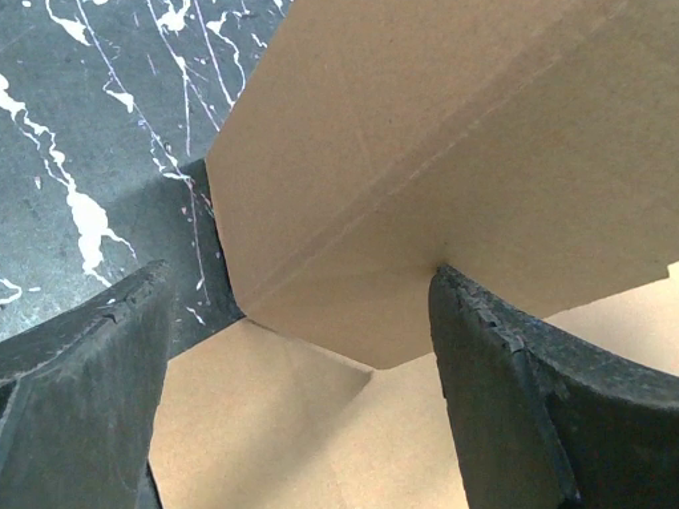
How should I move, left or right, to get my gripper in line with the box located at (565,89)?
For the box located at (565,89), it's right.
